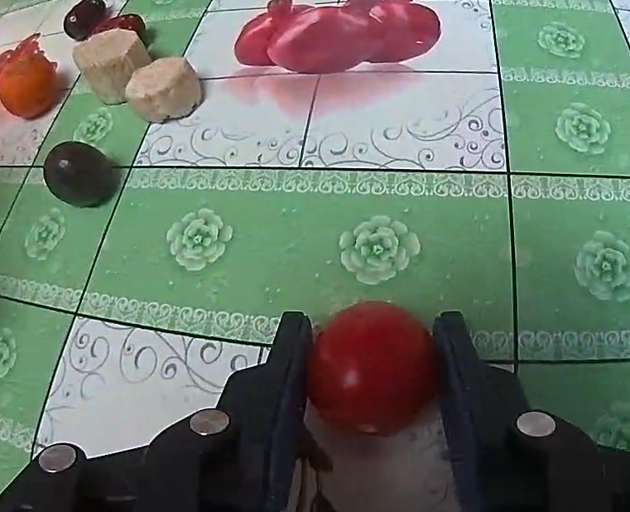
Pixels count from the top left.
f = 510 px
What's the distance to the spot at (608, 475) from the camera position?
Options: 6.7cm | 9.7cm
6.7cm
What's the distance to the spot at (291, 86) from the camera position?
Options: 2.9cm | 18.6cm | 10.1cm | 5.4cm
18.6cm
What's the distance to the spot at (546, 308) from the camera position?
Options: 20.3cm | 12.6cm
12.6cm
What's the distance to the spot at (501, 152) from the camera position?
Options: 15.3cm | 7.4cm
15.3cm
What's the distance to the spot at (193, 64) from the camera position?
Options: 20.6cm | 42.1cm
20.6cm
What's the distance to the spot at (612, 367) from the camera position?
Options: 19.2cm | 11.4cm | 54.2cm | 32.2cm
11.4cm
